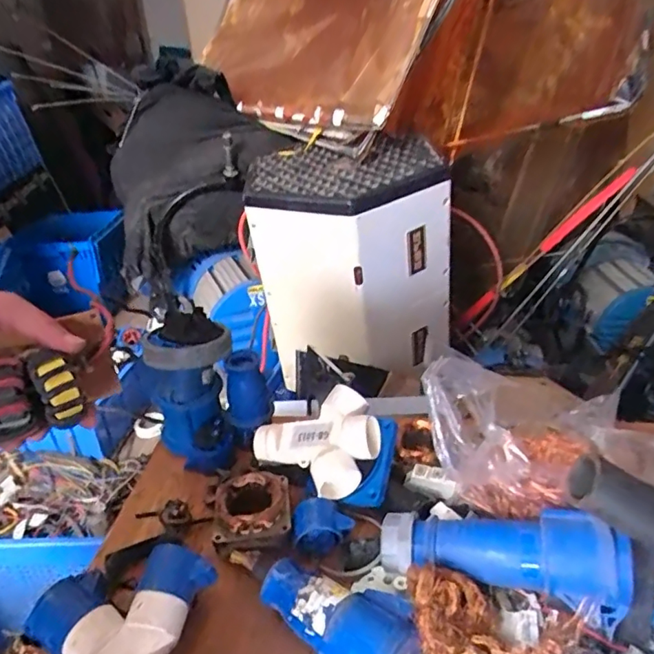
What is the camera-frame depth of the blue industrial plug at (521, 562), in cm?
45.8
